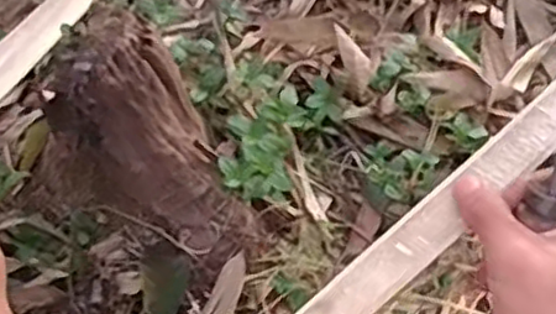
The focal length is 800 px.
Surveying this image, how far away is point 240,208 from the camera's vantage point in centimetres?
87.4

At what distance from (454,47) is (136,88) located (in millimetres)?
446

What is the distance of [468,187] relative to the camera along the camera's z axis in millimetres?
456

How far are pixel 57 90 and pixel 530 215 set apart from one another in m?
0.49

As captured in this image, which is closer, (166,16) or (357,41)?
(166,16)

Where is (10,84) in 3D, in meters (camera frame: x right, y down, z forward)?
(-0.340, -0.092, 1.011)

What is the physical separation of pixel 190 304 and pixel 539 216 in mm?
497

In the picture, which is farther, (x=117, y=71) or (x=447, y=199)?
(x=117, y=71)

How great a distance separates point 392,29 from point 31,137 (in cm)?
48.6

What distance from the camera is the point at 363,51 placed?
1.04 metres

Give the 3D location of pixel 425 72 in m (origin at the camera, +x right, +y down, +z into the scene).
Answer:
(0.187, -0.107, 1.025)

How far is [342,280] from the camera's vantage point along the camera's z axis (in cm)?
46.4

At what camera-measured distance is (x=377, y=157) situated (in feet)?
3.22

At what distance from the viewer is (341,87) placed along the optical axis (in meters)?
1.02

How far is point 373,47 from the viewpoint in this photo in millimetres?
1053

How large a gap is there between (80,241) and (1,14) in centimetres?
43.3

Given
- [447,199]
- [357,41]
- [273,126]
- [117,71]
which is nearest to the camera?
[447,199]

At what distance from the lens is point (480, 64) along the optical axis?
3.321 ft

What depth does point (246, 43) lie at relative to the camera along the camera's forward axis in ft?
3.57

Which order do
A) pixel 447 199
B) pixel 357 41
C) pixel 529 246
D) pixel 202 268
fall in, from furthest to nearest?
1. pixel 357 41
2. pixel 202 268
3. pixel 447 199
4. pixel 529 246

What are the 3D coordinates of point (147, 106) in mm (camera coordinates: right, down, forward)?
(-129, -50, 793)

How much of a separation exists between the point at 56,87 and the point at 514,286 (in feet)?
1.65

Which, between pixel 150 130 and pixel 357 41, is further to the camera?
pixel 357 41
